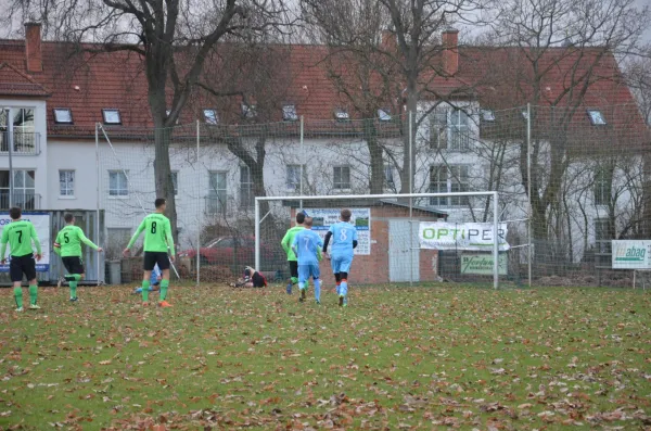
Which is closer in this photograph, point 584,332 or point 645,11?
point 584,332

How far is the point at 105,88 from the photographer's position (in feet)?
167

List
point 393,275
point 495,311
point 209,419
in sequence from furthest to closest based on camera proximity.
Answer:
point 393,275, point 495,311, point 209,419

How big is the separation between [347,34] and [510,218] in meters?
11.0

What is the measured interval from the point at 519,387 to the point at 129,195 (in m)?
22.6

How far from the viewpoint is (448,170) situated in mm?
28125

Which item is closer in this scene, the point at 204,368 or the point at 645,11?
the point at 204,368

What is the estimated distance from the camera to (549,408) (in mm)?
9469

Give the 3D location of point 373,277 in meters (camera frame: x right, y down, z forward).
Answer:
(1.31, 1.68, 27.69)

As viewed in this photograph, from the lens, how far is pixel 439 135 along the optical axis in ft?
93.2

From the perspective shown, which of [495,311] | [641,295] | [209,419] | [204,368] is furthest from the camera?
[641,295]

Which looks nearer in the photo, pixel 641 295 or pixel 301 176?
pixel 641 295

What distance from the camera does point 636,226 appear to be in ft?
85.5

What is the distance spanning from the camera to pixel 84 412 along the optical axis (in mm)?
9516

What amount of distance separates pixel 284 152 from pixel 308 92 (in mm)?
16723

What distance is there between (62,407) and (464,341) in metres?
6.23

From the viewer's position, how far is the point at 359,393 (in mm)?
10312

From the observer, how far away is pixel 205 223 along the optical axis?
2920 centimetres

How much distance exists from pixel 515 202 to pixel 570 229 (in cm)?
164

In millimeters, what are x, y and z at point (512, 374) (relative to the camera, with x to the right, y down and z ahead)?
(2083, 1763, 11336)

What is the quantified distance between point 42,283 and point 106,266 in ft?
6.50

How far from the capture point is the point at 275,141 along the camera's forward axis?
2908 cm

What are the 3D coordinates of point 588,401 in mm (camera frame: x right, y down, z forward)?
(2522, 1779, 9766)
